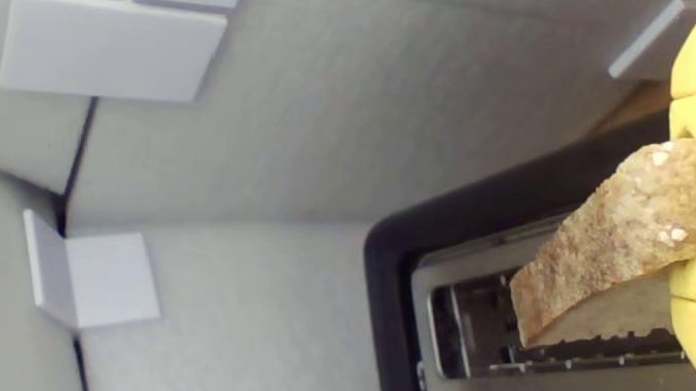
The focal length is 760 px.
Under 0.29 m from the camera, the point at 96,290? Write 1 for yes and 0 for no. 0
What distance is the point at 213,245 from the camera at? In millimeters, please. 635 mm.
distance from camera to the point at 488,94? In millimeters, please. Estimated at 635 mm.
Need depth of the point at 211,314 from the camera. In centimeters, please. Looks like 59.5 cm.
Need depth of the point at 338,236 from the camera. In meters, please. I'd estimate 0.704 m.
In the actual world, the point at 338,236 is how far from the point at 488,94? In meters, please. Around 0.181 m, point to point.
